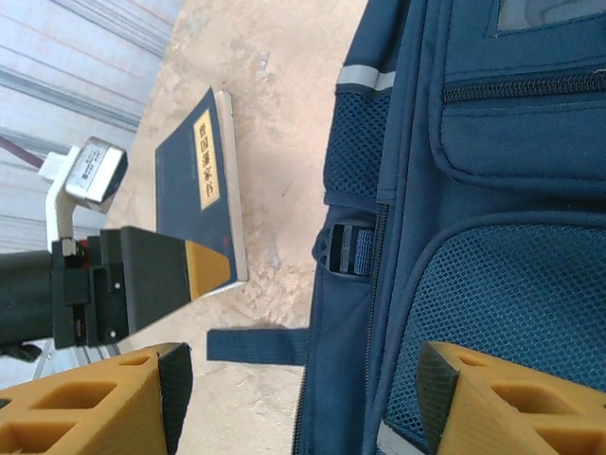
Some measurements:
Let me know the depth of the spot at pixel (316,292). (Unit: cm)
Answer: 20.8 cm
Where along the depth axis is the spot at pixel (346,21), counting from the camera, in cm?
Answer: 26.7 cm
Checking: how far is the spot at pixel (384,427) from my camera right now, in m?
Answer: 0.150 m
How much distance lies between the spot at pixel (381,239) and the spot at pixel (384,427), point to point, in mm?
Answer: 82 mm
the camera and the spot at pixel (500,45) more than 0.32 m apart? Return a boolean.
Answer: False
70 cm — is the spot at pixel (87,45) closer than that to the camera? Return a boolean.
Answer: True
